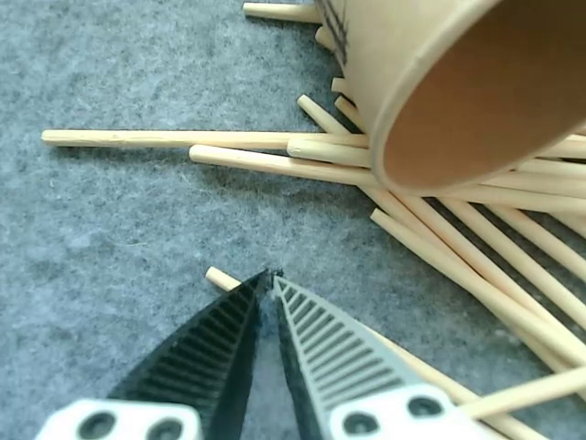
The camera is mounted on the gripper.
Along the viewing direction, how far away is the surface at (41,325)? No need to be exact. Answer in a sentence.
That's 0.14m.

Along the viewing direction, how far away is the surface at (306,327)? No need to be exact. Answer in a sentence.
That's 0.10m.

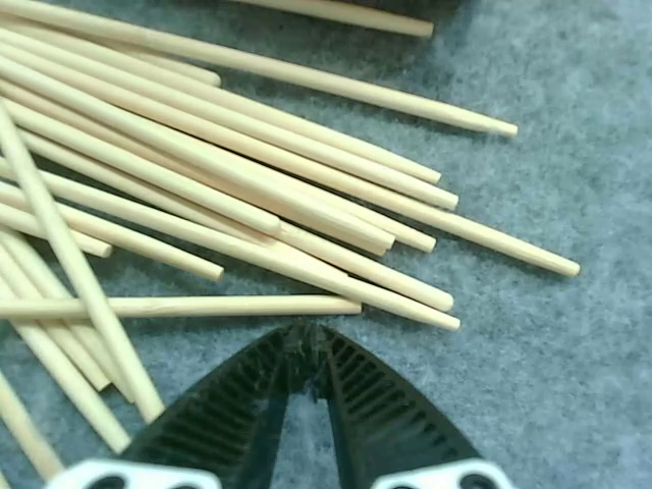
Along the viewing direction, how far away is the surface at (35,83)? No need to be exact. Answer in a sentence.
That's 0.13m.

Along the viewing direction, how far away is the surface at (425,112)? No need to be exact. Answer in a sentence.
That's 0.14m.

